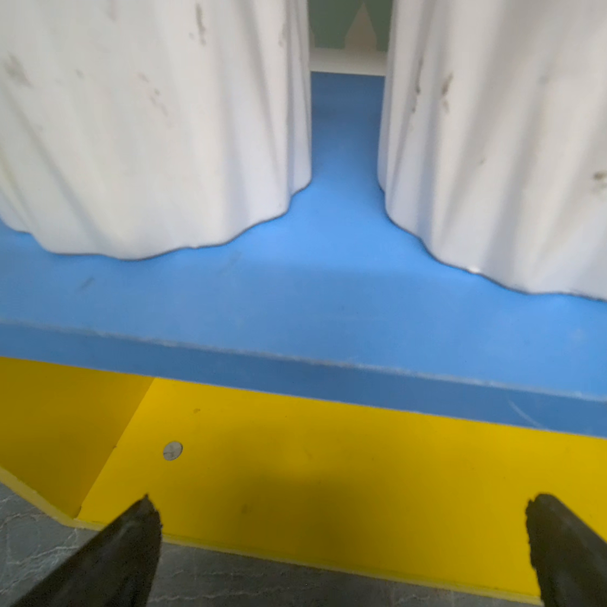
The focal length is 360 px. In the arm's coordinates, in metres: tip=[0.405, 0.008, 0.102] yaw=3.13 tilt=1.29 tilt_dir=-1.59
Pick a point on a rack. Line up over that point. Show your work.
Rack: pixel (379, 479)
Spot straight below the gripper: (335, 605)
Offset right in the picture ≈ 0.022 m
Offset up in the picture ≈ 0.047 m
Picture right, in the arm's axes = (cos(yaw), sin(yaw)) = (cos(3.13), sin(3.13)) = (-1.000, 0.012)
Picture up, in the arm's axes = (-sin(yaw), cos(yaw)) = (-0.012, -1.000)
Move = offset right · picture right + offset up · picture up = 0.022 · (-1.000, 0.012) + 0.047 · (-0.012, -1.000) = (-0.023, -0.047) m
Goal = tip + move = (0.405, 0.008) + (-0.023, -0.047) = (0.382, -0.039) m
Distance to move = √((-0.023)² + (-0.047)²) = 0.052 m
Already lined up (within 0.02 m)? 0.052 ≥ 0.02, so no
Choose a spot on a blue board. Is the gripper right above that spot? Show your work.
Blue board: pixel (322, 315)
Spot straight below the gripper: (335, 605)
Offset right in the picture ≈ -0.006 m
Offset up in the picture ≈ 0.022 m
Picture right, in the arm's axes = (cos(yaw), sin(yaw)) = (cos(3.13), sin(3.13)) = (-1.000, 0.012)
Picture up, in the arm's axes = (-sin(yaw), cos(yaw)) = (-0.012, -1.000)
Move = offset right · picture right + offset up · picture up = -0.006 · (-1.000, 0.012) + 0.022 · (-0.012, -1.000) = (0.006, -0.022) m
Goal = tip + move = (0.405, 0.008) + (0.006, -0.022) = (0.411, -0.014) m
Distance to move = √(0.006² + (-0.022)²) = 0.023 m
Lined up (within 0.02 m)? 0.023 ≥ 0.02, so no
